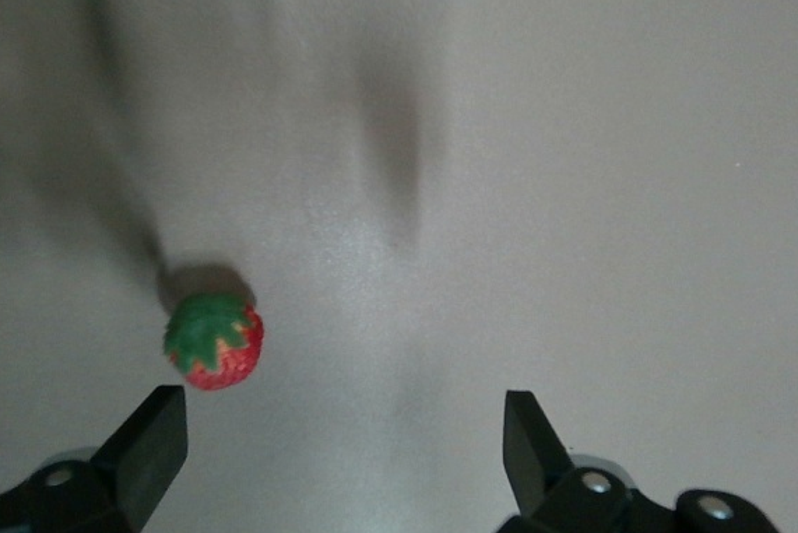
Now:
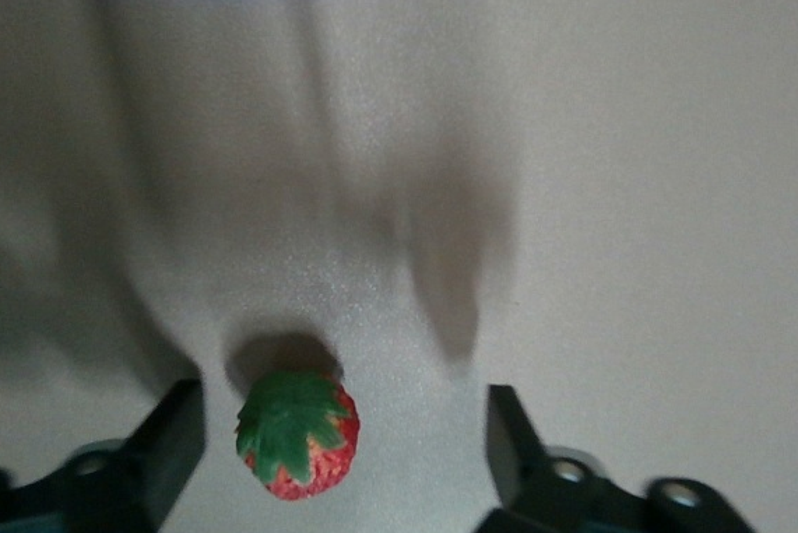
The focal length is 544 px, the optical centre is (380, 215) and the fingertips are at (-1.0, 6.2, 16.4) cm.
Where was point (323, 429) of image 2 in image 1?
[229, 333]
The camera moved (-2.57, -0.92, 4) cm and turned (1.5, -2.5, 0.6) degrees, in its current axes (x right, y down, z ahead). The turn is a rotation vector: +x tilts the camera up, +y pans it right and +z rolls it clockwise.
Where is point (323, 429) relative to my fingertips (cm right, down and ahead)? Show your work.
In image 1: (229, 333)
Lens distortion: small
Corrected for the turn = (229, 333) rotated by (-1.5, 2.5, -0.6) degrees = (255, 348)
Shift in y = 348 - 429 = -81 px
Pixels from centre = 348 - 215 = 133 px
Depth = (focal length * move down - pixels from centre * move ahead) / shift = (544 * (-0.92) - 133 * 4) / (-81) = (-500.48 - 532) / (-81) = -1032.48 / (-81) = 12.7 cm
Right of the camera = (x - centre x) * depth / focal length = (323 - 380) * 12.7 / 544 = -1.3 cm
Down from the camera = (y - centre y) * depth / focal length = (429 - 215) * 12.7 / 544 = 5.0 cm
Offset = (right, down, depth) - fingertips = (-1.3, 5.0, 12.7) - (-1.0, 6.2, 16.4) = (-0.3, -1.2, -3.7) cm
Between the fingers? maybe
